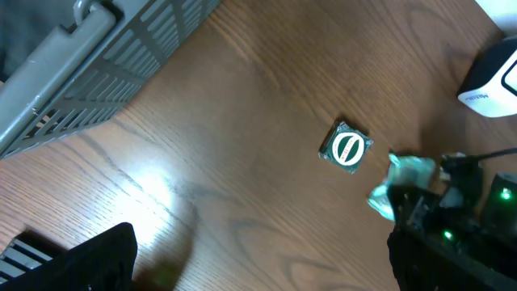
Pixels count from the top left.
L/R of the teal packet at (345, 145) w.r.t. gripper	right
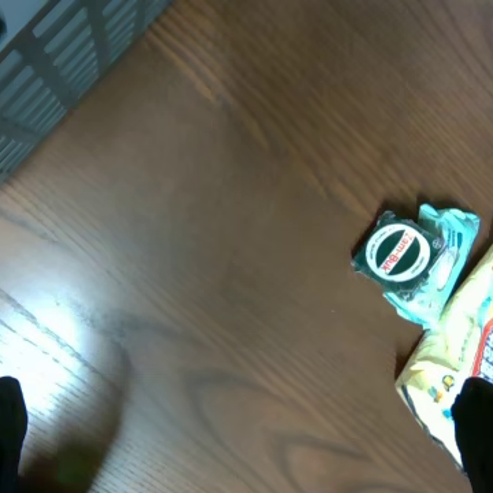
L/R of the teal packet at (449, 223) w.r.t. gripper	right
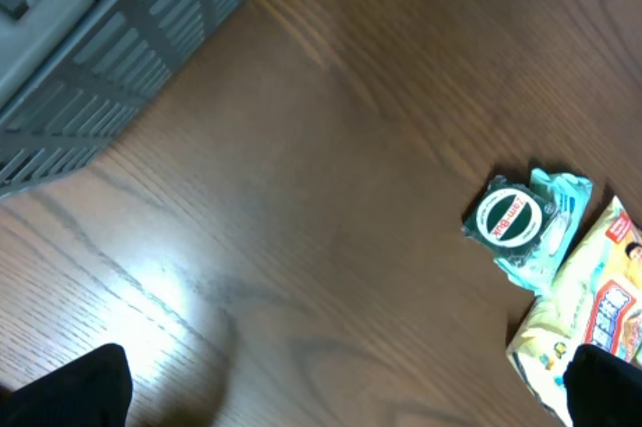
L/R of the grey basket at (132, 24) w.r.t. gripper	left
